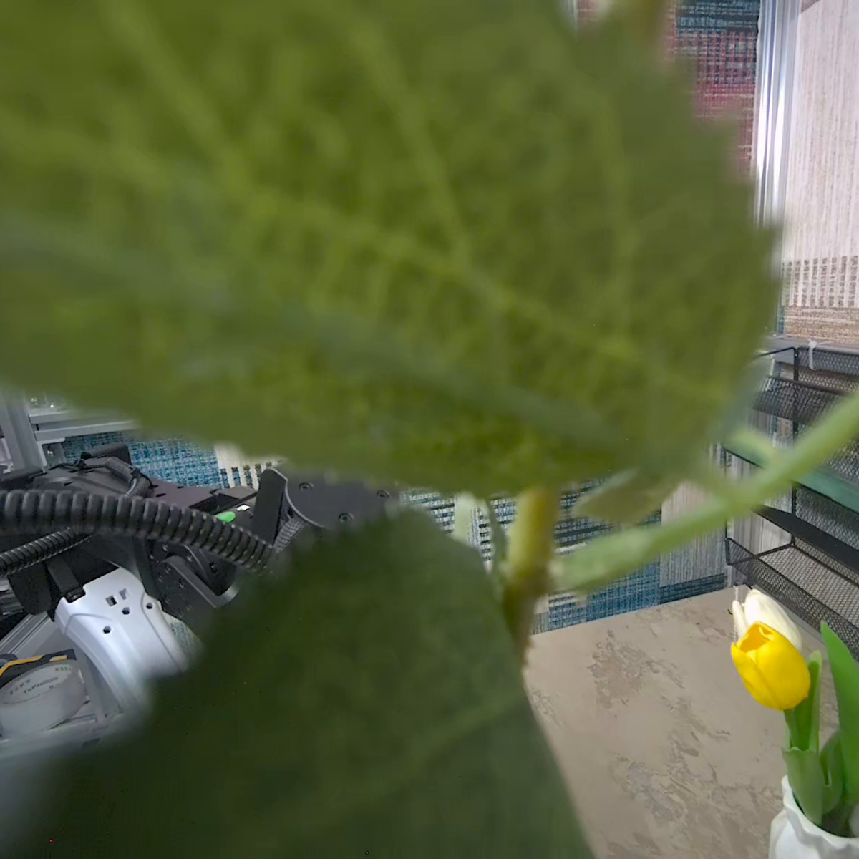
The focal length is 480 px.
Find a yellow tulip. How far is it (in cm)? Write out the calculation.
Location: (772, 666)
Edges: (748, 691), (793, 646)
Size in pixels = √((793 − 748)² + (691 − 646)²) = 64 px
Actual size ≈ 3.3 cm
Distance = focal length × actual size ÷ size in pixels = 480 × 3.3 ÷ 64 = 24.8 cm
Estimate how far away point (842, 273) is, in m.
0.648
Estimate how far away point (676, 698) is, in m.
0.635
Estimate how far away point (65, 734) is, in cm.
65.5
